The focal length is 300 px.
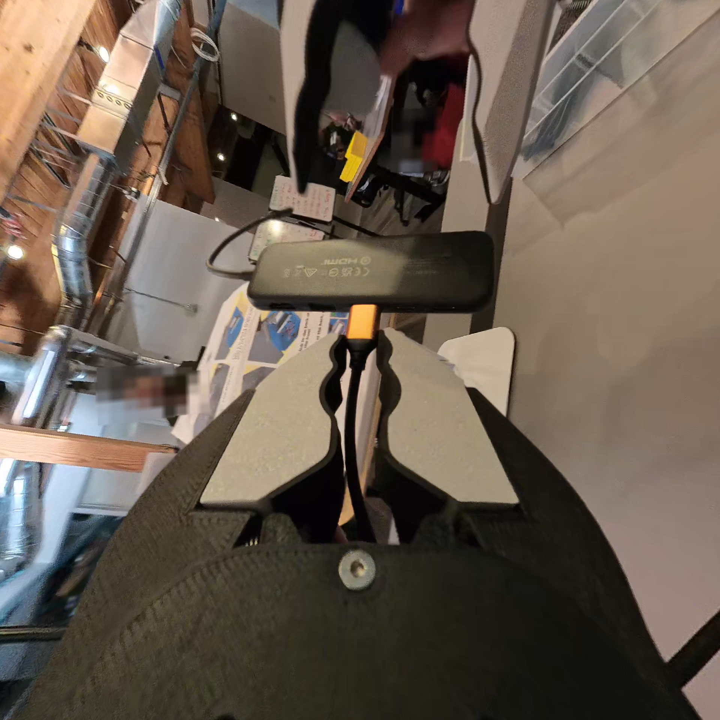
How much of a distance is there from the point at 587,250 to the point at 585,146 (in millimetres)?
143

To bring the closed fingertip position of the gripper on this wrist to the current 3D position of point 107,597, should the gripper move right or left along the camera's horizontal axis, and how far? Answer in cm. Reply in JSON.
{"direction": "left", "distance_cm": 4.1}

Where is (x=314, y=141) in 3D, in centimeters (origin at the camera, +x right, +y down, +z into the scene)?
(-2.4, -11.2, 15.5)

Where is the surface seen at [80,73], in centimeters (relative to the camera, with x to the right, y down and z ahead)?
(-285.5, -292.7, 308.4)

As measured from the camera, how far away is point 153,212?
13.548ft

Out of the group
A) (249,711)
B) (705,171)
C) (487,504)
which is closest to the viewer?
(249,711)

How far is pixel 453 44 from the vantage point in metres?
0.15

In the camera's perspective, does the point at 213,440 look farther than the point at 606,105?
No

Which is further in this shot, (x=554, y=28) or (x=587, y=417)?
(x=554, y=28)

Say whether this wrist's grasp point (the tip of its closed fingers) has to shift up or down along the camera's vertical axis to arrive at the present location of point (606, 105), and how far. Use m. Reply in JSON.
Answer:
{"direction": "up", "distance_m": 0.279}

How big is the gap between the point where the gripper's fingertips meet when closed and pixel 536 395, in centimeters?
27.9

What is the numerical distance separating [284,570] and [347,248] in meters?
0.13

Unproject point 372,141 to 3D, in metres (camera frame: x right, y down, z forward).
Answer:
(0.086, -1.500, 2.079)

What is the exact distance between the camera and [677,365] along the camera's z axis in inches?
9.08

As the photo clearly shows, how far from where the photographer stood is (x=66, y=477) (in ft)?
9.90

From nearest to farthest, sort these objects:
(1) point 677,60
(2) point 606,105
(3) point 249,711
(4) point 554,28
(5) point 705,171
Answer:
(3) point 249,711
(5) point 705,171
(1) point 677,60
(2) point 606,105
(4) point 554,28

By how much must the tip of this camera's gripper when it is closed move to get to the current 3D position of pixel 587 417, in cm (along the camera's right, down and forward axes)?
(21.1, 6.4, 13.9)

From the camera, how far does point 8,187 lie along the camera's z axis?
2.21m

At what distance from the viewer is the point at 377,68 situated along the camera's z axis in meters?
0.16

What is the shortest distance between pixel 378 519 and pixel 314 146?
2.349 feet

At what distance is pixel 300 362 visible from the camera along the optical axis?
10.5 centimetres

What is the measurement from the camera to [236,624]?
0.142 ft

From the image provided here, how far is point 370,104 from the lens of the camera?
6.90 inches

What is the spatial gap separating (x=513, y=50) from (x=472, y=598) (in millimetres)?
141

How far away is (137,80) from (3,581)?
4.25 metres
